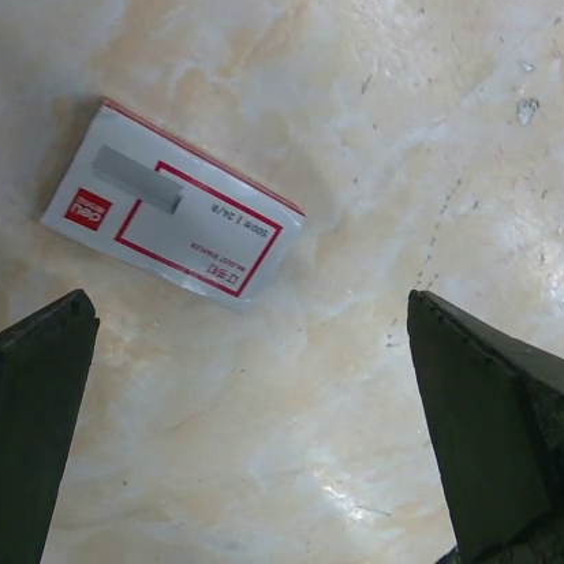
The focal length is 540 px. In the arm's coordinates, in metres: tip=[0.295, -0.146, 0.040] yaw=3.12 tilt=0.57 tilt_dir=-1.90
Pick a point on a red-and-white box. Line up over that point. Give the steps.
Red-and-white box: pixel (139, 195)
Spot straight below the gripper: (235, 265)
Error right in the picture ≈ -0.030 m
Error up in the picture ≈ 0.026 m
Picture right, in the arm's axes = (cos(yaw), sin(yaw)) = (cos(3.12), sin(3.12)) = (-1.000, 0.022)
Picture up, in the arm's axes = (-sin(yaw), cos(yaw)) = (-0.022, -1.000)
Move = error right · picture right + error up · picture up = -0.030 · (-1.000, 0.022) + 0.026 · (-0.022, -1.000) = (0.029, -0.027) m
Goal = tip + move = (0.295, -0.146) + (0.029, -0.027) = (0.324, -0.173) m
Length of the move = √(0.029² + (-0.027)²) = 0.040 m
Lined up to begin with (within 0.02 m)? 0.040 ≥ 0.02, so no
